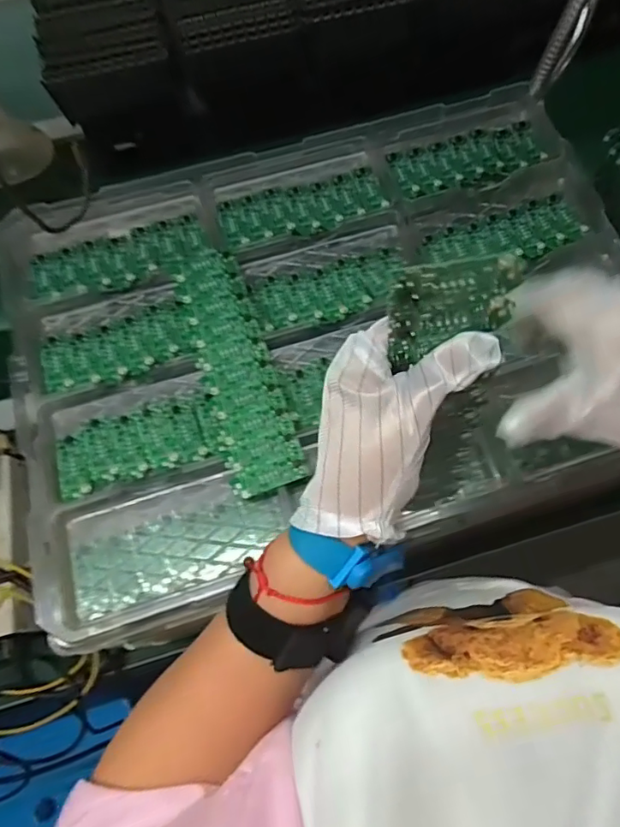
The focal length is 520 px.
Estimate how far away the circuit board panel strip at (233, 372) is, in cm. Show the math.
Edge pixels: (196, 254), (275, 491)
Real size ≈ 21.4 cm
Size in the image = √((275 - 196)² + (491 - 254)²) = 250 px
Depth = focal length × real size / size in the image = 520 × 21.4 / 250 = 44.5 cm
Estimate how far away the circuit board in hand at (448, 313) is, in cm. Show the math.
Edge pixels: (389, 324), (525, 265)
Real size ≈ 6.7 cm
Size in the image = √((525 - 389)² + (324 - 265)²) = 148 px
Depth = focal length × real size / size in the image = 520 × 6.7 / 148 = 23.5 cm
